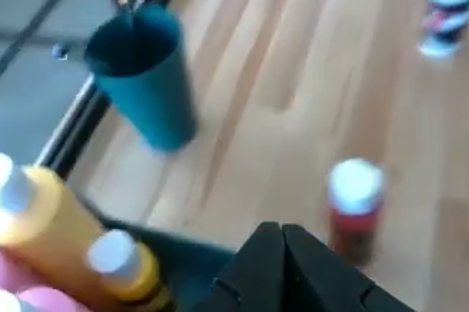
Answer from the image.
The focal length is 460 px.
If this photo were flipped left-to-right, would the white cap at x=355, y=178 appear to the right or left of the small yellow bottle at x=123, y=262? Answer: Left.
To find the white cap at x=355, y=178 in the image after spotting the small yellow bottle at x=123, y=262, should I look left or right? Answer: Right.
